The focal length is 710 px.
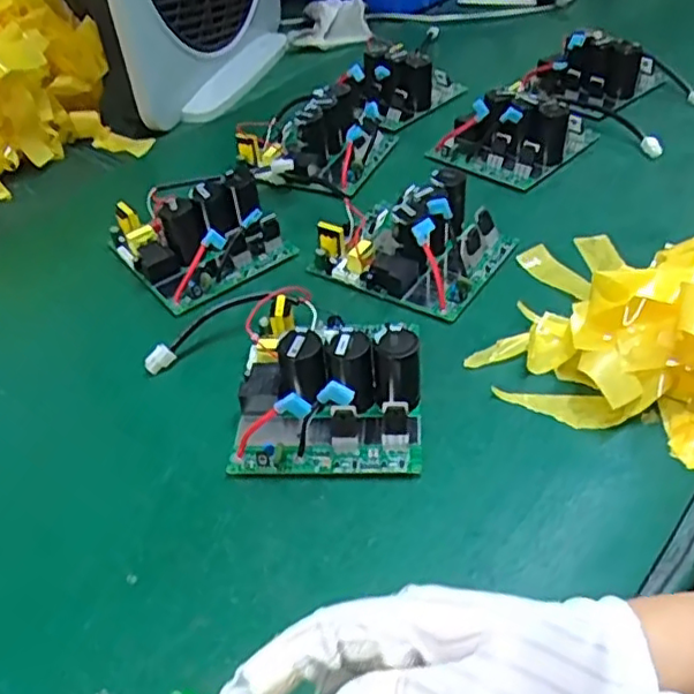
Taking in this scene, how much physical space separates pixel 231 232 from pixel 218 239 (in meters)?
0.013

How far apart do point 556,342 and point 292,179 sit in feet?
1.007

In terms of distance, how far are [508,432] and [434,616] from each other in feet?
0.723

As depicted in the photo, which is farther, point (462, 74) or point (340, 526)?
point (462, 74)

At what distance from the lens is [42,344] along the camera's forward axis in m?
0.552

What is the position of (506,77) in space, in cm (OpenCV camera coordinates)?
(21.7, -36.6, 96.1)

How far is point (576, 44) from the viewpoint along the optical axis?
0.777 m

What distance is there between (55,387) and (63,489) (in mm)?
99

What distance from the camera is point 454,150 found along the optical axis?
707 mm

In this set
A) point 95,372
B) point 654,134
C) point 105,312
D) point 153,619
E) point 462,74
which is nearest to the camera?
point 153,619

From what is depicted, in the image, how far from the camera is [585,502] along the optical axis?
0.409 m

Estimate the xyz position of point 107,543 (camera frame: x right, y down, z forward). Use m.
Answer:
(-0.140, 0.115, 0.413)

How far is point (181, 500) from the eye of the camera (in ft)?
1.421

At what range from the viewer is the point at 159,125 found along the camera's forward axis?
799 millimetres

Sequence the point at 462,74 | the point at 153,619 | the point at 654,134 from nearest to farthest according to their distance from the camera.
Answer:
the point at 153,619 < the point at 654,134 < the point at 462,74

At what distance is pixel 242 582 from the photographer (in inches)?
15.41

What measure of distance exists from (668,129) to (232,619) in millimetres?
643

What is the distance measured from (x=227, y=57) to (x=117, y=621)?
0.728 metres

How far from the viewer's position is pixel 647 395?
0.447 metres

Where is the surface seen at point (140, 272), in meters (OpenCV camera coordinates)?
(-0.177, -0.064, 0.604)

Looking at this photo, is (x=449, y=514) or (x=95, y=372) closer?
(x=449, y=514)

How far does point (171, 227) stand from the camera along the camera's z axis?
587 mm

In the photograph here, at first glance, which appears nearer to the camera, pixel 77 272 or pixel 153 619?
pixel 153 619
